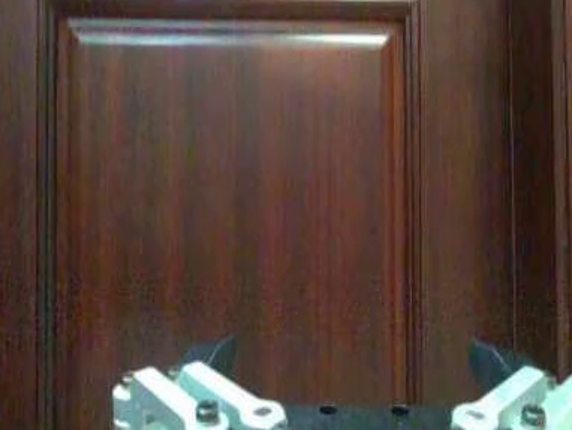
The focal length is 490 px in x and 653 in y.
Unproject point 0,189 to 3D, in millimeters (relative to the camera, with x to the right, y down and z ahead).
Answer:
(-316, -22, 570)

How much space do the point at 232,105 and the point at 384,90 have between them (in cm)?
18.1

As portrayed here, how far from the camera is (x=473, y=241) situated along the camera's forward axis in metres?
0.574

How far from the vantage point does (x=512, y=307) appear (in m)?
0.559

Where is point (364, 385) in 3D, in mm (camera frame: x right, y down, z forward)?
(95, 152, 577)

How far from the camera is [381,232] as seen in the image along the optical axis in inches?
22.68

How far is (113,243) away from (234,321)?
15.3 cm

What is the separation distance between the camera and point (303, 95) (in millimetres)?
576

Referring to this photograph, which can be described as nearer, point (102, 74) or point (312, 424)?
point (312, 424)

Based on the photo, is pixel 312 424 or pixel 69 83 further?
pixel 69 83

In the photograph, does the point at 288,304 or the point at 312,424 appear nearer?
the point at 312,424

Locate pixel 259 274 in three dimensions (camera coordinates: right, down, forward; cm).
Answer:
(-2.8, 5.2, 57.6)

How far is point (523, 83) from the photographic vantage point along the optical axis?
1.755 feet

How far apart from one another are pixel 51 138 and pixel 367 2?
1.263 feet

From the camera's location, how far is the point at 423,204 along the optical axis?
1.888 ft

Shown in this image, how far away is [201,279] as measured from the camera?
575 mm

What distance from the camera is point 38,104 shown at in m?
0.571

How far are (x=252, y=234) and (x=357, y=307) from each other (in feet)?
0.459

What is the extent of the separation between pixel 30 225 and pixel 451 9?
1.728ft

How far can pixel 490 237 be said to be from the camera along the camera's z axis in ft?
1.882

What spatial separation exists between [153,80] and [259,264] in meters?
0.202
